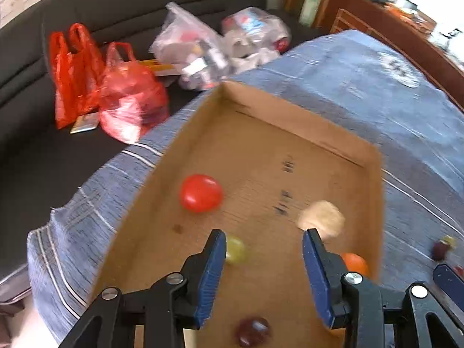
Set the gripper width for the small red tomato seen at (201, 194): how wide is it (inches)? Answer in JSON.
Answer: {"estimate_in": 1.4}
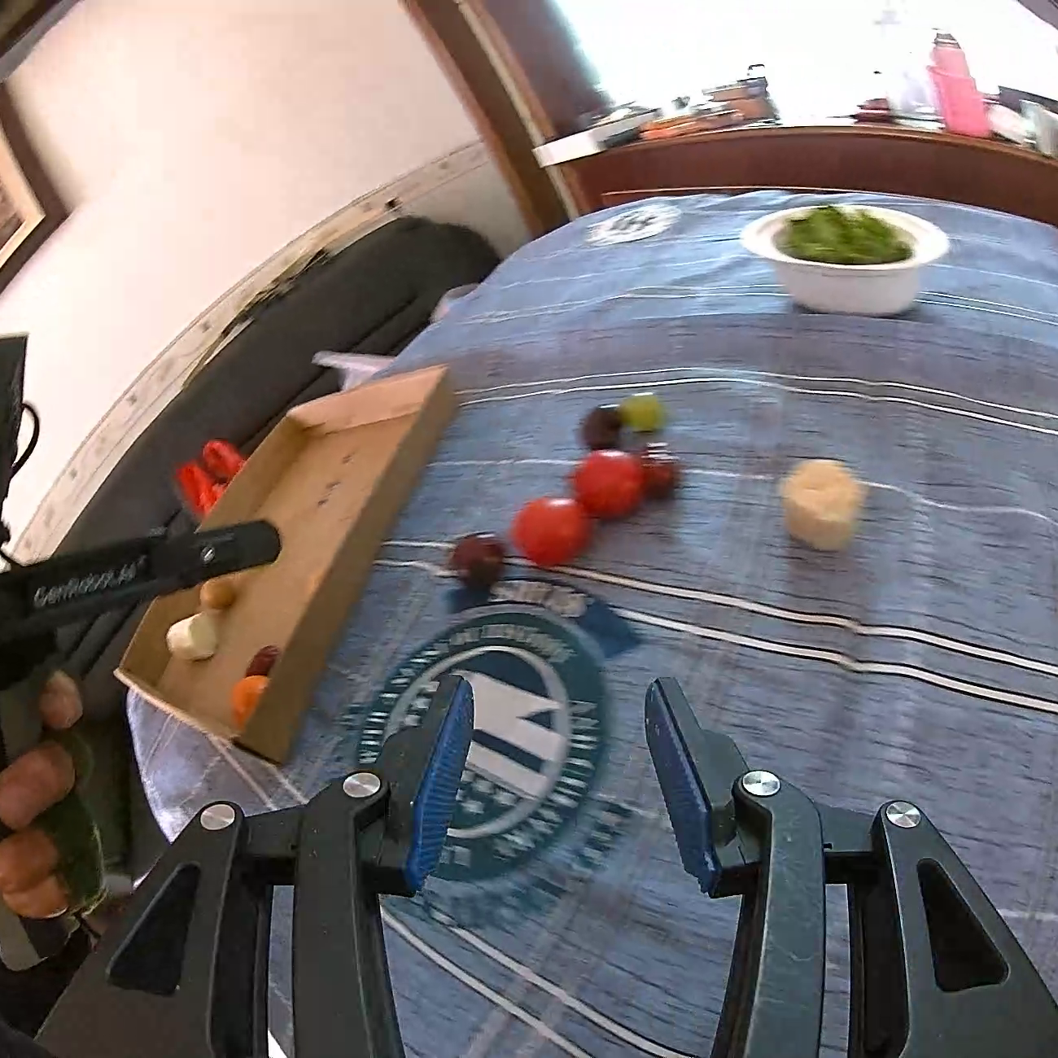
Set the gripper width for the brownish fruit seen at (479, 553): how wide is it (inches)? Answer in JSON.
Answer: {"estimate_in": 1.0}
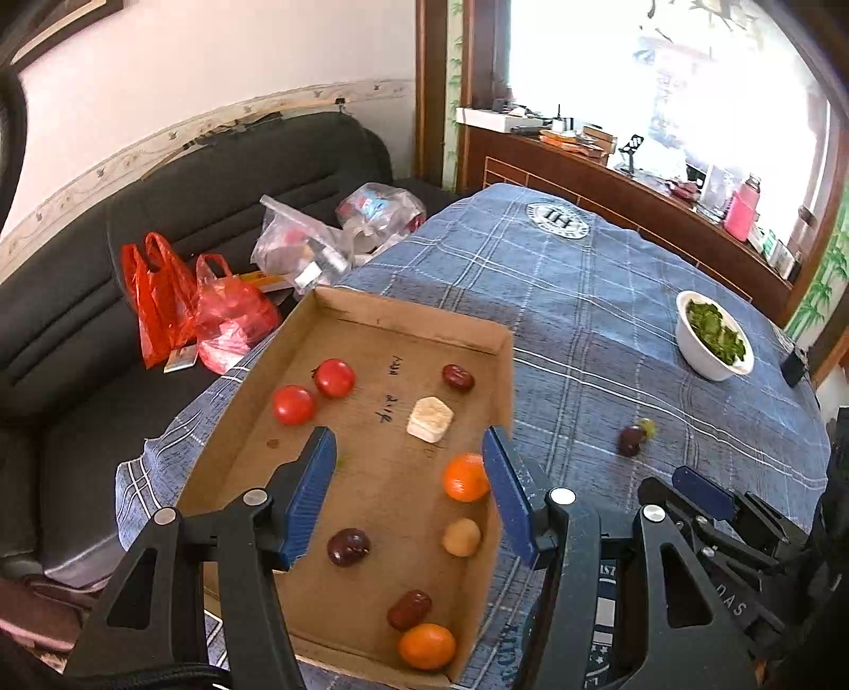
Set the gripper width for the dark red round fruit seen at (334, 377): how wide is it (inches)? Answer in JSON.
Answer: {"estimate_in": 1.3}
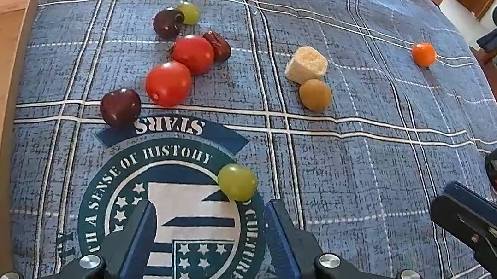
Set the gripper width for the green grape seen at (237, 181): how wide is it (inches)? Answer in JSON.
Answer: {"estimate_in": 1.0}
